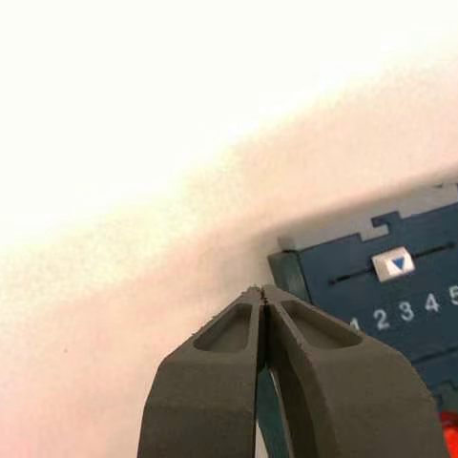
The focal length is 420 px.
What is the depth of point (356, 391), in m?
0.07
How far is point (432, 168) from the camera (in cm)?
32.2
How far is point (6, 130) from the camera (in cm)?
31.8
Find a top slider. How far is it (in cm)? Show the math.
Pixel: (393, 265)
Endpoints: (375, 269), (411, 257)
Span in the image = sqrt((411 - 375)^2 + (269 - 257)^2) = 38 px
True span: about 2.1 cm
Depth = focal length * true span / span in the image = 420 * 2.1 / 38 = 23.2 cm
